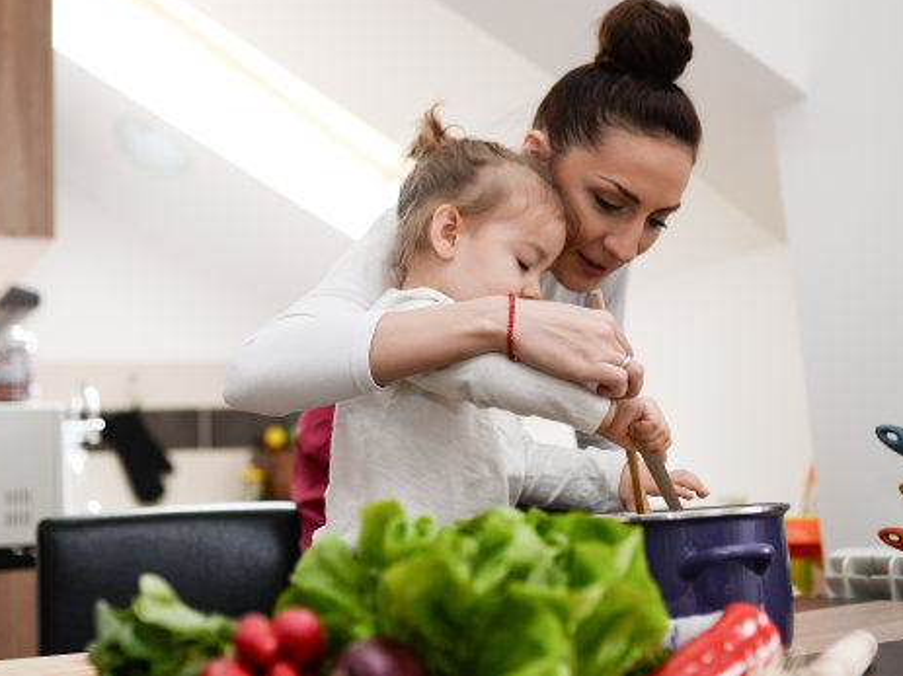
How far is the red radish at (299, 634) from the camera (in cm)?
37.1
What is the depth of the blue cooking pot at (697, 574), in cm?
59.0
